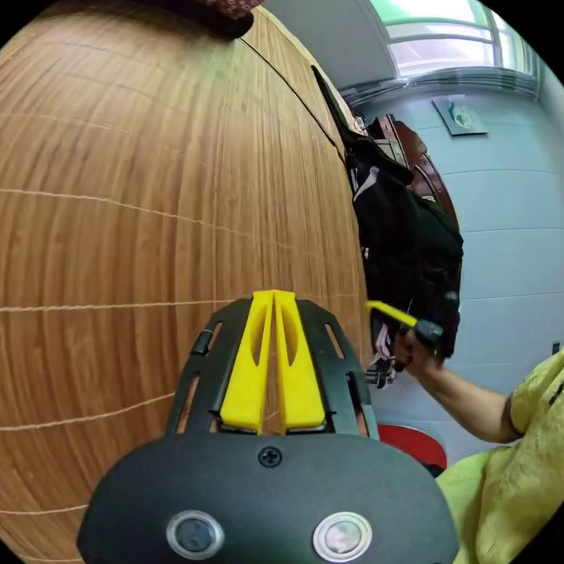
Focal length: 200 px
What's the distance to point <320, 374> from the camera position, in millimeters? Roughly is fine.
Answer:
74 mm
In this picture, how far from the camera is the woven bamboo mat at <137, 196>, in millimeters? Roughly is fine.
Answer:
121 mm
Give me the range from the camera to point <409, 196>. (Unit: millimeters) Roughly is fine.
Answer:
701 mm
